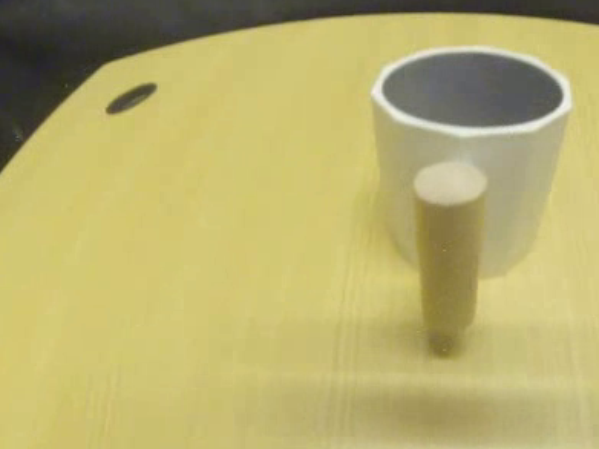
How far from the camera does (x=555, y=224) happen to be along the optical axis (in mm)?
253

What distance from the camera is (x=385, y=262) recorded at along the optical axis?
25.5 cm

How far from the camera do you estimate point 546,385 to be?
18.5 centimetres

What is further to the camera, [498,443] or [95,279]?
[95,279]

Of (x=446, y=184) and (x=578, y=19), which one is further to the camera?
(x=578, y=19)

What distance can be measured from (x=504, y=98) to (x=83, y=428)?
11.48 inches

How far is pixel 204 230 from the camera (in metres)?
0.311

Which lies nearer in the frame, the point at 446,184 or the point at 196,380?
the point at 446,184

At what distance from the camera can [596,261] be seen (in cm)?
22.8

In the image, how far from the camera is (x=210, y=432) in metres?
0.208

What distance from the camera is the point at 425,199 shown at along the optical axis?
0.142 meters

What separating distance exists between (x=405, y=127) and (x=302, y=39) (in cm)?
38.5

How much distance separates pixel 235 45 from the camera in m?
0.555

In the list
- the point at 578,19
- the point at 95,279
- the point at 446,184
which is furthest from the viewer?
the point at 578,19

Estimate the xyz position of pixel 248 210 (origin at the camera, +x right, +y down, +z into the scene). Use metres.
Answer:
(-0.032, -0.011, 0.313)

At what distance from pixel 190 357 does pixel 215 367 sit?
0.056ft

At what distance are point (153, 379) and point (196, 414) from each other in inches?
1.44

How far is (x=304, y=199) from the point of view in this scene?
0.308 m

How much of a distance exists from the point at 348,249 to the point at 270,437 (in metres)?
0.120

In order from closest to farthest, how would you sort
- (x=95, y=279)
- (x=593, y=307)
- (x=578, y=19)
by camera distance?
1. (x=593, y=307)
2. (x=95, y=279)
3. (x=578, y=19)

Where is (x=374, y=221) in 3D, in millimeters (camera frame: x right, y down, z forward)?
(42, -2, 280)

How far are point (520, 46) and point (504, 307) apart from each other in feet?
1.114

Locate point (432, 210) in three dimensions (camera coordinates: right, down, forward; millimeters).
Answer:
(39, -5, 142)
